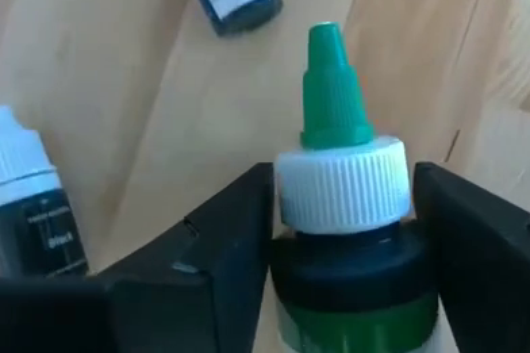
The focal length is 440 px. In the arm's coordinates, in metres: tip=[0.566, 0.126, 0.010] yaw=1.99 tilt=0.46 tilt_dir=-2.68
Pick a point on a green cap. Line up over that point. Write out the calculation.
Green cap: at (338, 127)
Spot straight below the gripper: (354, 187)
Offset right in the image ~ -0.005 m
Offset up in the image ~ 0.013 m
Image right, in the arm's axes = (cos(yaw), sin(yaw)) = (cos(1.99), sin(1.99)) = (-0.407, 0.913)
Image up, in the arm's axes = (-sin(yaw), cos(yaw)) = (-0.913, -0.407)
Move = offset right * image right + offset up * image up = -0.005 * (-0.407, 0.913) + 0.013 * (-0.913, -0.407) = (-0.010, -0.010) m
New position = tip + move = (0.566, 0.126) + (-0.010, -0.010) = (0.556, 0.116) m
Distance to move = sqrt((-0.010)**2 + (-0.010)**2) = 0.014 m
Already lined up (within 0.02 m)? 0.014 < 0.02, so yes
